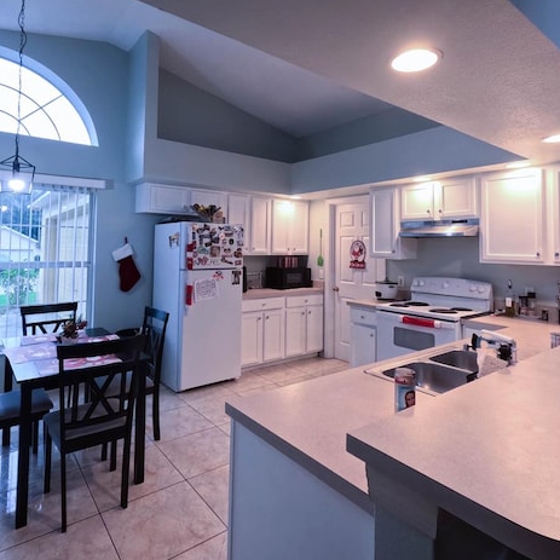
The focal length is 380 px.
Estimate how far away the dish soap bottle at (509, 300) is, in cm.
331.2
